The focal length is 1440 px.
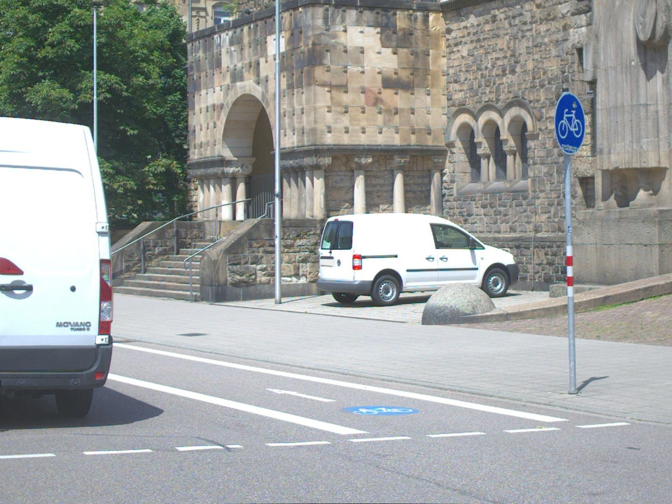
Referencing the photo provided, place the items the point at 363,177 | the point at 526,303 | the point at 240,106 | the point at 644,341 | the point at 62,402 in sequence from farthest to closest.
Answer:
1. the point at 240,106
2. the point at 363,177
3. the point at 526,303
4. the point at 644,341
5. the point at 62,402

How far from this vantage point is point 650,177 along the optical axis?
28.2 m

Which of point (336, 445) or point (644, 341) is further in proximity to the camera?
point (644, 341)

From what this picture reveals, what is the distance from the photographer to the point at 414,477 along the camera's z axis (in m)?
9.67

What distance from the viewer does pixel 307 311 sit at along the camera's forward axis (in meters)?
28.2

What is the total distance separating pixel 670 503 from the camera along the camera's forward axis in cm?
868

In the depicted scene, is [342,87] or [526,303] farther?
[342,87]

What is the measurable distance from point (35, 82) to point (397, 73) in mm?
15411

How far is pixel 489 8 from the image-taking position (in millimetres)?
33490

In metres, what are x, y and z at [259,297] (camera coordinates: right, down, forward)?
(-1.72, 1.03, 32.25)

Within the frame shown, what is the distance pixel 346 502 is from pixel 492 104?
83.5 ft

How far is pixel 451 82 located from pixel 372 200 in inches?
139

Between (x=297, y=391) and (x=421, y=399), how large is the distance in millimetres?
1473

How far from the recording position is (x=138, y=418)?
497 inches

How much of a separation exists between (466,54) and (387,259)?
26.1ft

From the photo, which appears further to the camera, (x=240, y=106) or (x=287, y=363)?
(x=240, y=106)

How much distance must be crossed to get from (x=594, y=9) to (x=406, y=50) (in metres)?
5.42

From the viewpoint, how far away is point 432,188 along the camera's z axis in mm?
34773

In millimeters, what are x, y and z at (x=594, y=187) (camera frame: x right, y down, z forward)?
(5462, -1361, 30374)

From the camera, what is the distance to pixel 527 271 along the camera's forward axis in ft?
98.6

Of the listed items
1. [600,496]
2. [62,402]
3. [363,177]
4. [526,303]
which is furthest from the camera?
[363,177]

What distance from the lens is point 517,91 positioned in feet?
107

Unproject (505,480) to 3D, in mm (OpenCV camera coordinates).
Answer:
(1133, 1513, 9603)
